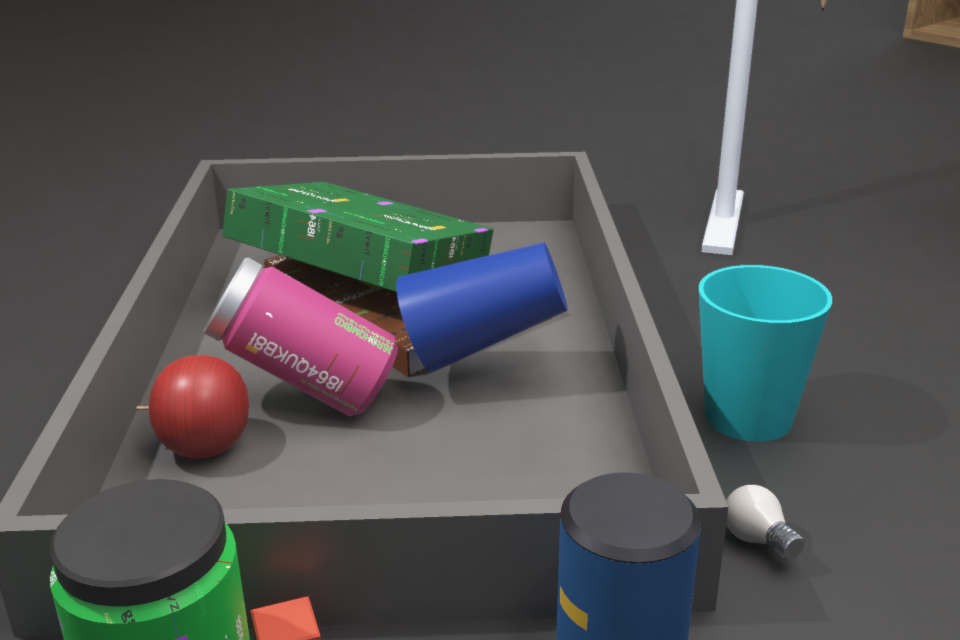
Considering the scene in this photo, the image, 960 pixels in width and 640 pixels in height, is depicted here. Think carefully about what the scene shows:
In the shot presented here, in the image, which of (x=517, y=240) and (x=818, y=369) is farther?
(x=517, y=240)

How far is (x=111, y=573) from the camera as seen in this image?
0.469 m

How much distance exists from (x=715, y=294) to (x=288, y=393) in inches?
13.15

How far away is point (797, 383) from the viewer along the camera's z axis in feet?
2.423

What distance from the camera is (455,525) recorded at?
22.51 inches

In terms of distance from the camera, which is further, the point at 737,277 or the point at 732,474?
the point at 737,277

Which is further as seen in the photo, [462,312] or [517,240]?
[517,240]

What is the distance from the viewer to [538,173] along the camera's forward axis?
110.0cm

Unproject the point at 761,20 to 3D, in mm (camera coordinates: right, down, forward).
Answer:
(538, -572, 2010)

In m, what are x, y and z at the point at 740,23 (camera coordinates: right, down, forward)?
(0.250, -0.285, 1.012)

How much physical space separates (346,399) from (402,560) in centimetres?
19.9

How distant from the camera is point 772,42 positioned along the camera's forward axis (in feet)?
6.071

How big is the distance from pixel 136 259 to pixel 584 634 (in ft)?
2.329

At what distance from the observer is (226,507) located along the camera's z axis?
0.693 m

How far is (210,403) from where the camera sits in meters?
0.705

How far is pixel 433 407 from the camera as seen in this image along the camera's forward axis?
799 millimetres

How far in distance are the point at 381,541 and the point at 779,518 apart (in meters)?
0.245
